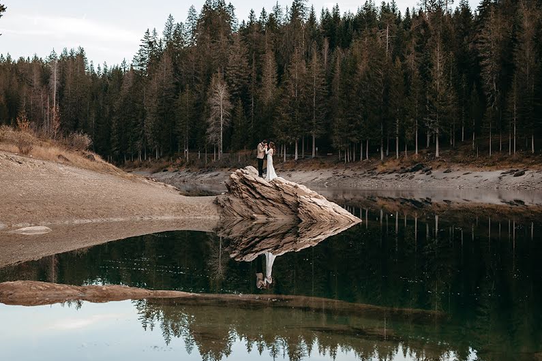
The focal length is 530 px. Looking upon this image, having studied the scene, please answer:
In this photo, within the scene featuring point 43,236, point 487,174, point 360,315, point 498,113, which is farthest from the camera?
point 498,113

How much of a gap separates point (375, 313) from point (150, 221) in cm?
2044

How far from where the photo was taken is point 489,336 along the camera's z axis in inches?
405

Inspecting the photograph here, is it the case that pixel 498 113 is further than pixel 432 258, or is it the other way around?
pixel 498 113

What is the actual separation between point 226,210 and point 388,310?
71.4ft

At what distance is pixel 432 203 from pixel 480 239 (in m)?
19.2

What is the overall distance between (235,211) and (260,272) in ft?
52.8

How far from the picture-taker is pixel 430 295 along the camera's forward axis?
1371 cm

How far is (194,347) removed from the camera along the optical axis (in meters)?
9.49

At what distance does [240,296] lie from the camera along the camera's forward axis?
532 inches

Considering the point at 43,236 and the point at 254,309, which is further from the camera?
the point at 43,236

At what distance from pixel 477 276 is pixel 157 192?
80.3ft

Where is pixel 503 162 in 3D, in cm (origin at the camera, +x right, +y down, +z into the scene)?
(2717, -211, 6241)

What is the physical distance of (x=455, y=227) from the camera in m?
28.5

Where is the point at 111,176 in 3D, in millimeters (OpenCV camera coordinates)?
(-11952, -332, 39544)

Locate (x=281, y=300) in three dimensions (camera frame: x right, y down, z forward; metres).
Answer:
(0.25, 2.97, 13.18)

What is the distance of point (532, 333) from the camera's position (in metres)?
10.3

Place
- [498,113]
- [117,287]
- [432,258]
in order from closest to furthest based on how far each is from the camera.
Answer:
[117,287] → [432,258] → [498,113]

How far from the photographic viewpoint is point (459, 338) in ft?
33.3

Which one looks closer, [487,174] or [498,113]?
[487,174]

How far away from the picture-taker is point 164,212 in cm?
3197

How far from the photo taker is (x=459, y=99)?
7973cm

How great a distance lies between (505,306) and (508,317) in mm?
1088
